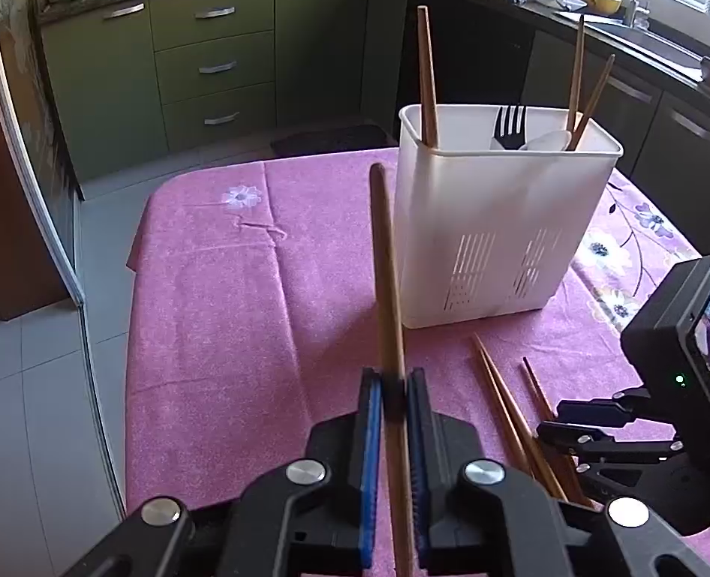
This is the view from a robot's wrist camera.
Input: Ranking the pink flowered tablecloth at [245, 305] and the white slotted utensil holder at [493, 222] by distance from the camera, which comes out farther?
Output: pink flowered tablecloth
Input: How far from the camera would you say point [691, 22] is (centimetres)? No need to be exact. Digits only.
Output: 99
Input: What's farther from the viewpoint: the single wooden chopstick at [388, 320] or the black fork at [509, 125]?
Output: black fork
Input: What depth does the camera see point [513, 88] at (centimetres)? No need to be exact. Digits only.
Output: 116
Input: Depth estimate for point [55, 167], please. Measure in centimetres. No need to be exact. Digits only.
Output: 131
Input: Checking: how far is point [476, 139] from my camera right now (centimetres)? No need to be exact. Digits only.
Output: 29
